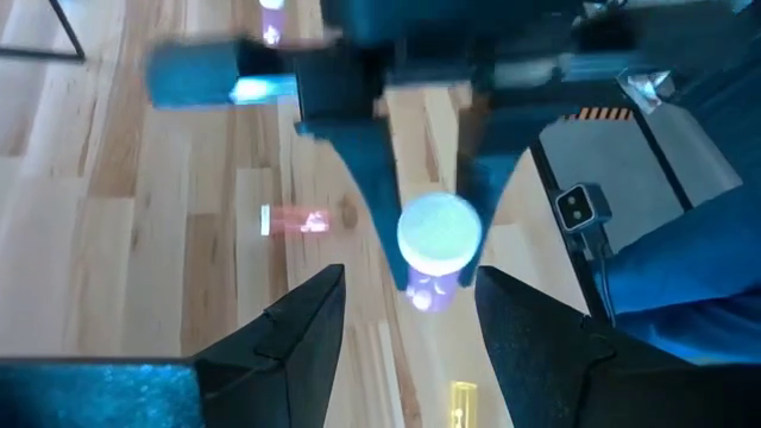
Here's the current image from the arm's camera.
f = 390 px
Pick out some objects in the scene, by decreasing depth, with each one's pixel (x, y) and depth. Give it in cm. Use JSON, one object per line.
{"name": "black metal frame", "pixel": [77, 56], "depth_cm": 39.5}
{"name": "pink vial", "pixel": [275, 220], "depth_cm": 37.4}
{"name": "yellow vial", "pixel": [463, 394], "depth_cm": 35.0}

